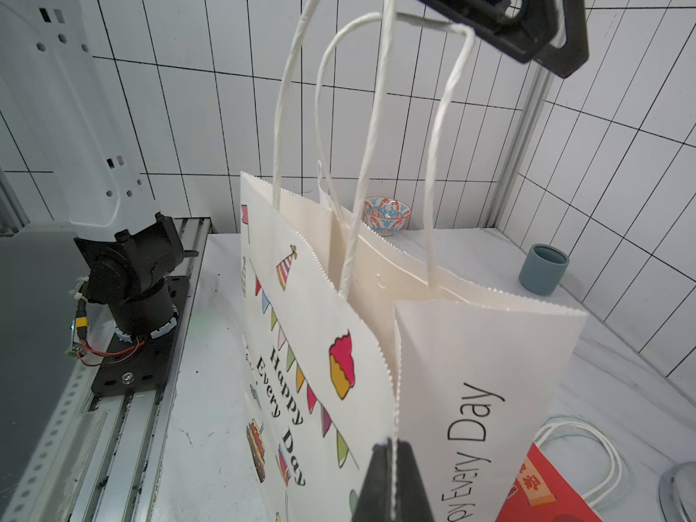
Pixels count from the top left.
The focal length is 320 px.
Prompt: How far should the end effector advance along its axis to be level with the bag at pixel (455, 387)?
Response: Projected onto the approach axis, the distance from the fingertips to the bag at pixel (455, 387) comes to 30 mm.

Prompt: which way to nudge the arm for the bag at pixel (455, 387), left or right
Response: The lateral correction needed for the bag at pixel (455, 387) is to the right.

